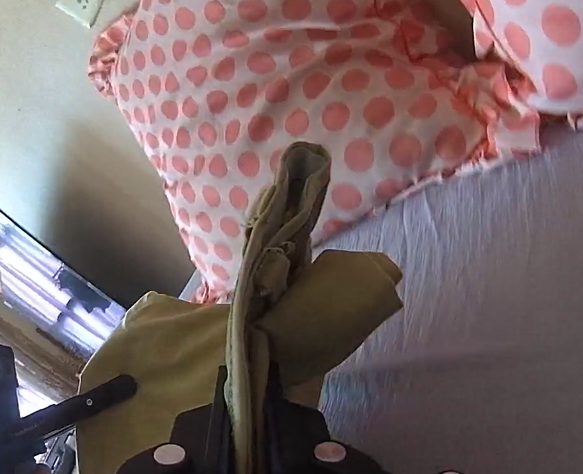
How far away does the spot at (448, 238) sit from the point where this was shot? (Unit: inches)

The scene depth at the spot at (448, 238) is 10.5 inches.

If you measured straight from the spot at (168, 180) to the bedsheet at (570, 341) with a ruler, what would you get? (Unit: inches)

The direct distance between the spot at (168, 180) and the bedsheet at (570, 341) works out to 19.5 inches.

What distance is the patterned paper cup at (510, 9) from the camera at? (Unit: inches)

I'd need a view that shows the patterned paper cup, and this one doesn't.

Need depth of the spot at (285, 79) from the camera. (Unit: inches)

The depth of the spot at (285, 79) is 14.4 inches.

